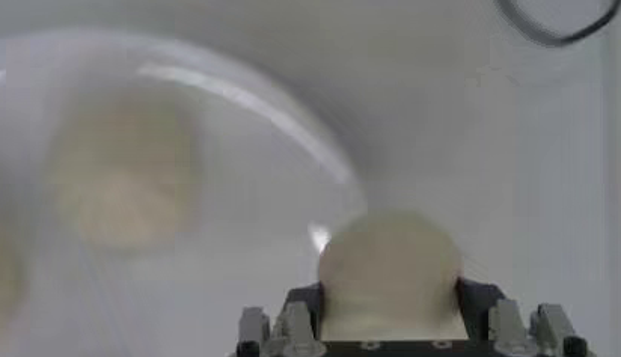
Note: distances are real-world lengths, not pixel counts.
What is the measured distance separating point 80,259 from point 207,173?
8.5 centimetres

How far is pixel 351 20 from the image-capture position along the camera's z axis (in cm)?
35.3

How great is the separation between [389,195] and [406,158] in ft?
0.097

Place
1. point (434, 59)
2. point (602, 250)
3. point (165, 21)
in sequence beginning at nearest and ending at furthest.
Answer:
point (165, 21) → point (434, 59) → point (602, 250)

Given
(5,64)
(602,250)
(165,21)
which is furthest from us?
(602,250)

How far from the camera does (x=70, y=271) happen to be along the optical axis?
11.68 inches

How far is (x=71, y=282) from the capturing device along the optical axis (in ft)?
0.974

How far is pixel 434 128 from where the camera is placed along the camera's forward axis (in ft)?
1.203

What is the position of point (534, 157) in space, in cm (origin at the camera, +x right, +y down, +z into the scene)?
(18.4, -1.7, 38.9)

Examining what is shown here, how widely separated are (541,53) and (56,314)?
0.393 metres

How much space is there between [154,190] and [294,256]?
95 millimetres

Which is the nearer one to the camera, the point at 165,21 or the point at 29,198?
the point at 29,198

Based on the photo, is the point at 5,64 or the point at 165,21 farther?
the point at 165,21

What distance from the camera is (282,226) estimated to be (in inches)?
12.83

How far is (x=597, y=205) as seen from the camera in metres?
0.405

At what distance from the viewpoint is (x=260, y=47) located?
336 mm

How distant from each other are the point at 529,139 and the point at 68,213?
1.089ft

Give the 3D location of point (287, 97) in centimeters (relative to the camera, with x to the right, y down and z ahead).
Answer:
(-1.3, -5.0, 31.3)

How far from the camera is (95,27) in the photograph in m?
0.310

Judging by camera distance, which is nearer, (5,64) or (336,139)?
(5,64)

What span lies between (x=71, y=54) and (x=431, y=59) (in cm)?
23.7

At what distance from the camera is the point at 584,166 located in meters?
0.403

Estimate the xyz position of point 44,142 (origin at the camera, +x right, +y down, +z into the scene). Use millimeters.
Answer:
(-144, -20, 291)
